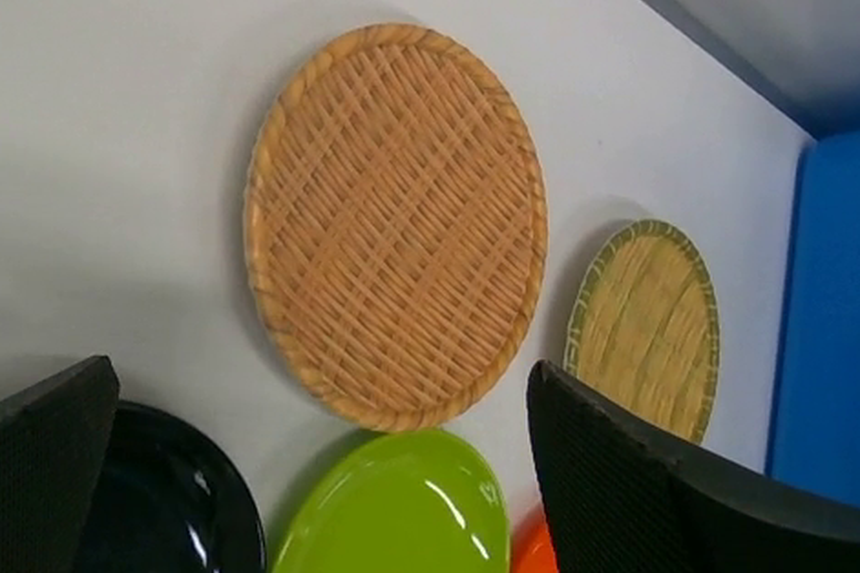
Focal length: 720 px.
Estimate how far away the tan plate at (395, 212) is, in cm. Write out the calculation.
True size ≈ 17.2 cm
Edges: (395, 24), (395, 429)
Size in the image = 429 − 24 = 405 px
Distance from the camera = focal length × true size / size in the image = 720 × 17.2 / 405 = 30.6 cm
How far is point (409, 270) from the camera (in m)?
0.328
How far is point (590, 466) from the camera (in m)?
0.108
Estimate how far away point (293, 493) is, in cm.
30.3
